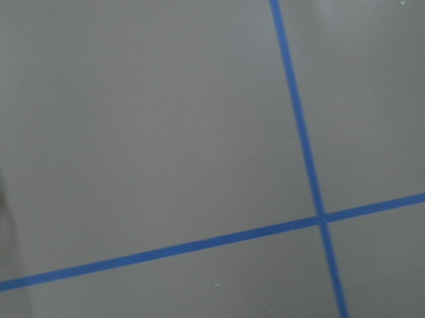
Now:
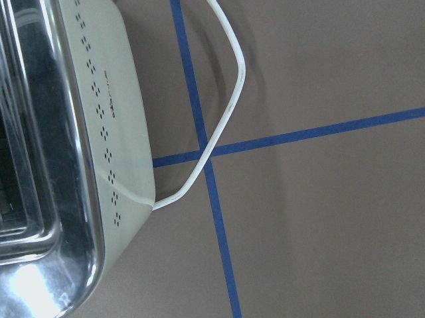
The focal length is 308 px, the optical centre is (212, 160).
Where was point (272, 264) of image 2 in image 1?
out of view
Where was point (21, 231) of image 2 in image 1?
out of view
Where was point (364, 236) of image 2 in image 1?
out of view
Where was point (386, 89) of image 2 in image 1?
[137, 228]
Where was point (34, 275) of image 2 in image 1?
out of view
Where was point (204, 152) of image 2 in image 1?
out of view
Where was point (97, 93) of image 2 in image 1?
out of view
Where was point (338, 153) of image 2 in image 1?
[89, 293]
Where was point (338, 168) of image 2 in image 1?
[90, 309]
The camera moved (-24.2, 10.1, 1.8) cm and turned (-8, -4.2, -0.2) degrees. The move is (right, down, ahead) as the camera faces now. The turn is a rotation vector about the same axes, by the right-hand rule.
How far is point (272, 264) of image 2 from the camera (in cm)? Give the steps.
Same point in image 1: out of view, so can't triangulate
Depth ≈ 34.5 cm
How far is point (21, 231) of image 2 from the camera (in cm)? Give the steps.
Same point in image 1: out of view, so can't triangulate
Depth ≈ 15.8 cm
